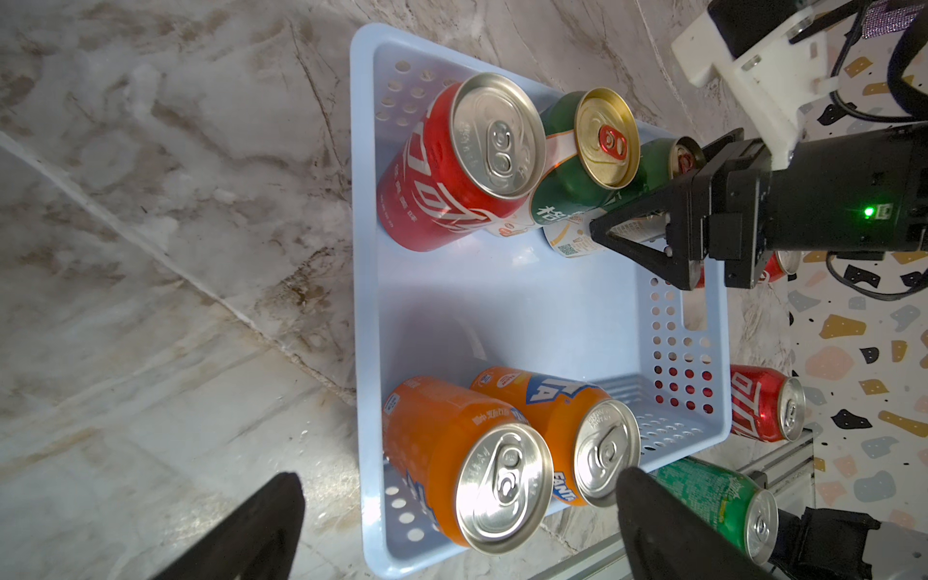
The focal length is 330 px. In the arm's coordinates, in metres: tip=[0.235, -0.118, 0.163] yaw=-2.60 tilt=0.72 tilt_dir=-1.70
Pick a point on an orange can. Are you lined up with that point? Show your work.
Orange can: at (469, 456)
Spot straight below the gripper: (354, 395)
Offset right in the image ≈ 0.026 m
Offset up in the image ≈ -0.009 m
Image right, in the arm's axes = (cos(yaw), sin(yaw)) = (cos(-2.60), sin(-2.60)) = (-0.857, -0.516)
Image up, in the arm's axes = (-sin(yaw), cos(yaw)) = (0.516, -0.857)
Move = offset right × image right + offset up × image up = 0.026 × (-0.857, -0.516) + (-0.009) × (0.516, -0.857) = (-0.027, -0.006) m
Target = tip + move = (0.235, -0.118) + (-0.027, -0.006) = (0.208, -0.124) m
Distance to move = √((-0.027)² + (-0.006)²) = 0.028 m
Lined up (within 0.02 m)? 0.028 ≥ 0.02, so no
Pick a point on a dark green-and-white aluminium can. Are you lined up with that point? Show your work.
Dark green-and-white aluminium can: at (591, 129)
Spot straight below the gripper: (354, 395)
Offset right in the image ≈ 0.101 m
Offset up in the image ≈ 0.146 m
Image right, in the arm's axes = (cos(yaw), sin(yaw)) = (cos(-2.60), sin(-2.60)) = (-0.857, -0.516)
Image up, in the arm's axes = (-sin(yaw), cos(yaw)) = (0.516, -0.857)
Move = offset right × image right + offset up × image up = 0.101 × (-0.857, -0.516) + 0.146 × (0.516, -0.857) = (-0.011, -0.177) m
Target = tip + move = (0.235, -0.118) + (-0.011, -0.177) = (0.224, -0.295) m
Distance to move = √((-0.011)² + (-0.177)²) = 0.177 m
Lined up (within 0.02 m)? 0.177 ≥ 0.02, so no
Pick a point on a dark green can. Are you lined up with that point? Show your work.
Dark green can: at (717, 492)
Spot straight below the gripper: (354, 395)
Offset right in the image ≈ 0.278 m
Offset up in the image ≈ -0.085 m
Image right, in the arm's axes = (cos(yaw), sin(yaw)) = (cos(-2.60), sin(-2.60)) = (-0.857, -0.516)
Image up, in the arm's axes = (-sin(yaw), cos(yaw)) = (0.516, -0.857)
Move = offset right × image right + offset up × image up = 0.278 × (-0.857, -0.516) + (-0.085) × (0.516, -0.857) = (-0.282, -0.071) m
Target = tip + move = (0.235, -0.118) + (-0.282, -0.071) = (-0.047, -0.189) m
Distance to move = √((-0.282)² + (-0.071)²) = 0.291 m
Lined up (within 0.02 m)? 0.291 ≥ 0.02, so no
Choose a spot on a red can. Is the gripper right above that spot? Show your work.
Red can: at (465, 170)
Spot straight below the gripper: (354, 395)
Offset right in the image ≈ 0.021 m
Offset up in the image ≈ 0.107 m
Image right, in the arm's axes = (cos(yaw), sin(yaw)) = (cos(-2.60), sin(-2.60)) = (-0.857, -0.516)
Image up, in the arm's axes = (-sin(yaw), cos(yaw)) = (0.516, -0.857)
Move = offset right × image right + offset up × image up = 0.021 × (-0.857, -0.516) + 0.107 × (0.516, -0.857) = (0.037, -0.103) m
Target = tip + move = (0.235, -0.118) + (0.037, -0.103) = (0.272, -0.221) m
Distance to move = √(0.037² + (-0.103)²) = 0.109 m
Lined up (within 0.02 m)? 0.109 ≥ 0.02, so no
